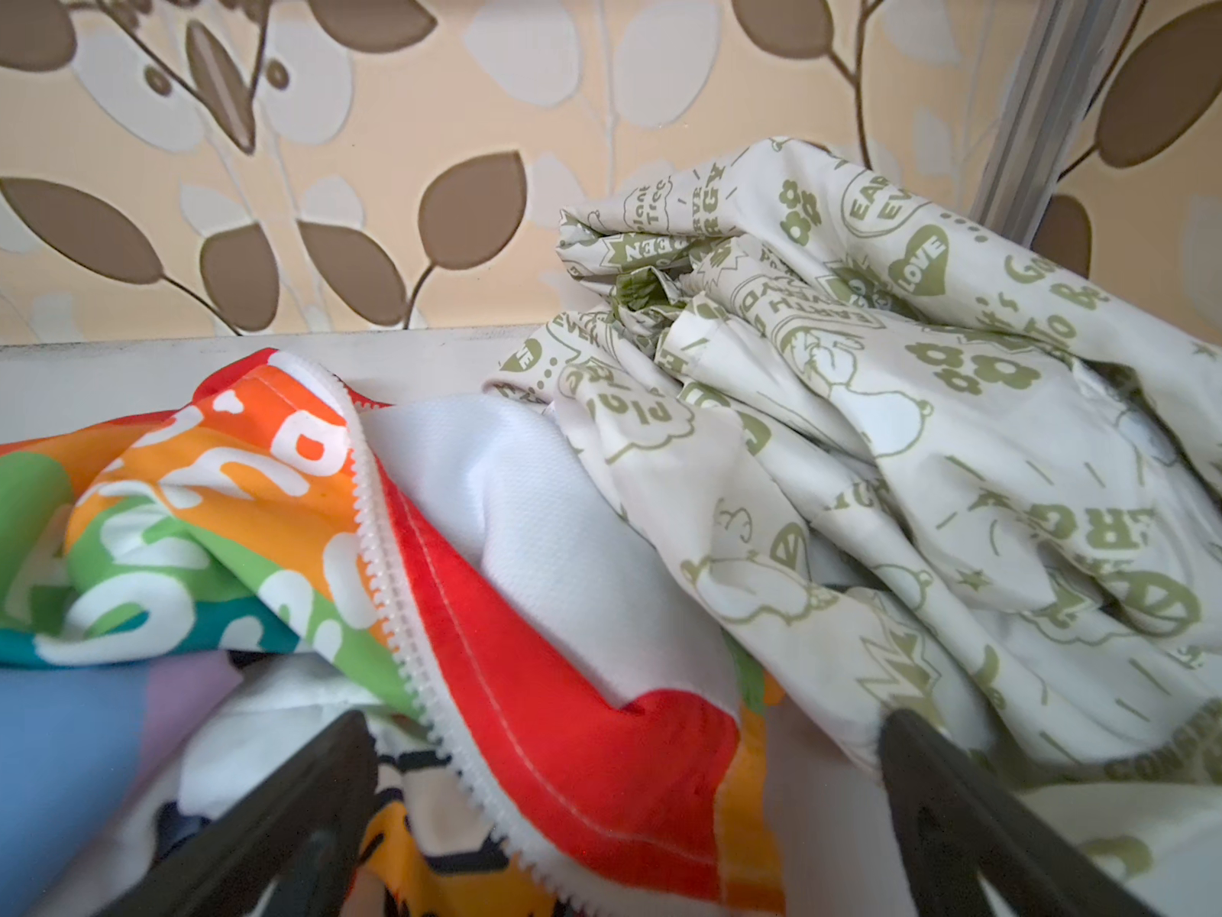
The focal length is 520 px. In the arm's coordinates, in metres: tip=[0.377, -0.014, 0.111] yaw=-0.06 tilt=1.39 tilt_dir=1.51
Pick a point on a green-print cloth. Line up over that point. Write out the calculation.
Green-print cloth: pixel (838, 371)
Going straight down, the gripper lands at: (622, 792)
Error right in the image ≈ 0.068 m
Error up in the image ≈ 0.095 m
Image right, in the arm's axes = (cos(yaw), sin(yaw)) = (cos(-0.06), sin(-0.06)) = (0.998, -0.060)
Image up, in the arm's axes = (-sin(yaw), cos(yaw)) = (0.060, 0.998)
Move = error right × image right + error up × image up = 0.068 × (0.998, -0.060) + 0.095 × (0.060, 0.998) = (0.074, 0.091) m
Target = tip + move = (0.377, -0.014) + (0.074, 0.091) = (0.451, 0.077) m
Length of the move = √(0.074² + 0.091²) = 0.117 m
Already lined up (within 0.02 m)? 0.117 ≥ 0.02, so no
